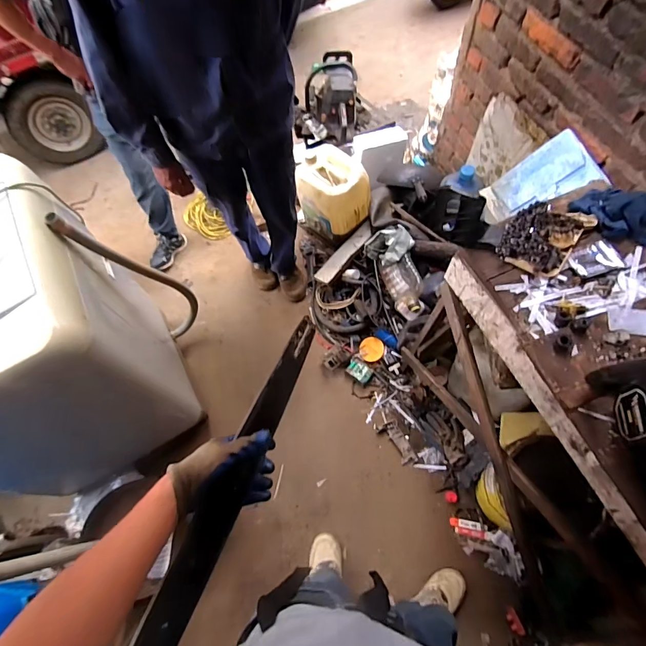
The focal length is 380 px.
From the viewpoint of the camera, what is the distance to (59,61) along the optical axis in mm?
1331

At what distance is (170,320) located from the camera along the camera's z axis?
63.96 inches

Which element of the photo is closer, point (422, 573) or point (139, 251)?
point (422, 573)

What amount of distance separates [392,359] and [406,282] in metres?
0.314

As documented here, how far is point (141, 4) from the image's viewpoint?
2.281ft

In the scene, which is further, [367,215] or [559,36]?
[367,215]

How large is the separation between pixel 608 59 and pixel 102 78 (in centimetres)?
123.1

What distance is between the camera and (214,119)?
89.9 cm

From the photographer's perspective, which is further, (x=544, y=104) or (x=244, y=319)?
(x=244, y=319)

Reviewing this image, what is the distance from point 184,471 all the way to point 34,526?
4.765 feet

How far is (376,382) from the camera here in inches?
59.22

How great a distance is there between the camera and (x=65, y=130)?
7.445 feet

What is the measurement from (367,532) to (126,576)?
1.064m

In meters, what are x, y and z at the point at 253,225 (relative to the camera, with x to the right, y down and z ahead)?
(-0.281, -0.391, 1.527)

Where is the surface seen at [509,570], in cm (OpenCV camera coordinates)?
(58.8, 78.0, 119.7)

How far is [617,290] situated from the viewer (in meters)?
0.718

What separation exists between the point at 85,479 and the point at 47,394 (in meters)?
0.483

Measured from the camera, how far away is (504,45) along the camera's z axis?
1263 millimetres

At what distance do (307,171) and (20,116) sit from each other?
1.738m

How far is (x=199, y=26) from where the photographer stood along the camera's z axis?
0.735 metres

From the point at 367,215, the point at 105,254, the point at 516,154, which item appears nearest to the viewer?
the point at 105,254

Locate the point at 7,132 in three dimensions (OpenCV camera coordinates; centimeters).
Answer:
(-172.4, -104.1, 207.5)

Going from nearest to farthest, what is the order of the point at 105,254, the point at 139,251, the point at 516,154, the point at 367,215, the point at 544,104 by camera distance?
the point at 105,254, the point at 544,104, the point at 516,154, the point at 367,215, the point at 139,251
